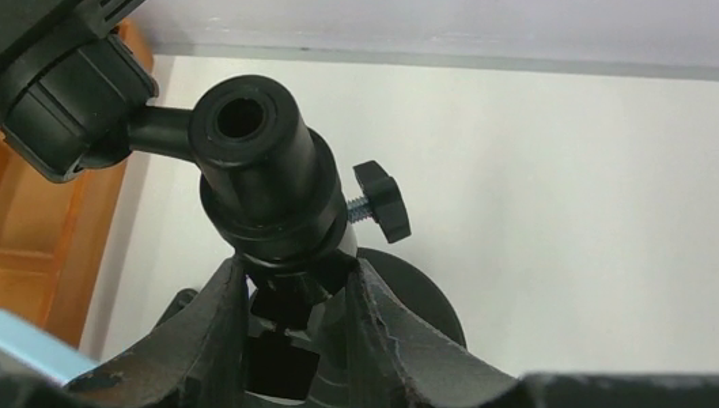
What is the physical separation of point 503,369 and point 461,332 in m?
0.079

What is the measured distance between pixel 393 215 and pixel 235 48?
33.4 centimetres

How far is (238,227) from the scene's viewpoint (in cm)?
10.7

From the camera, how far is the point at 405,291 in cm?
28.7

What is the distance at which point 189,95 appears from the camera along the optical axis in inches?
16.53

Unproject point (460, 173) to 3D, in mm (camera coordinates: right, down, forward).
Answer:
(65, -20, 397)

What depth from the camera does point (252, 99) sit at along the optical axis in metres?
0.094

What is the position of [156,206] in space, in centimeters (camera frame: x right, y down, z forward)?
(-13.8, 0.1, 38.8)

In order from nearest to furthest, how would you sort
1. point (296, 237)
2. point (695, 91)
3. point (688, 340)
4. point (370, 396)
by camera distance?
point (370, 396) < point (296, 237) < point (688, 340) < point (695, 91)

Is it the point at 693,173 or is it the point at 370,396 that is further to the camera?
the point at 693,173

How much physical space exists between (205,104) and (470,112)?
33.8 cm

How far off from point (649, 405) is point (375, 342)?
2.33 inches

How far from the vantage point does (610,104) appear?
1.360ft

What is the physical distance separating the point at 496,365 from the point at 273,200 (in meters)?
0.284

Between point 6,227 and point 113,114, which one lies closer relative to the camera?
point 113,114

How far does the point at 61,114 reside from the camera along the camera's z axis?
0.304 feet

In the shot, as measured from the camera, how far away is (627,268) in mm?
373

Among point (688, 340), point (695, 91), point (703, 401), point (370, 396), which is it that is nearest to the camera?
point (703, 401)

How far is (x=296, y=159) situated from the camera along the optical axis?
0.097m

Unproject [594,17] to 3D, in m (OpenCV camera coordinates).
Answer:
(0.150, -0.120, 0.392)

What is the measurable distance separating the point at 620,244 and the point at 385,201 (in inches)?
11.29

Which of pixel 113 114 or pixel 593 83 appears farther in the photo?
pixel 593 83

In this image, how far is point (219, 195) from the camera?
0.100 metres
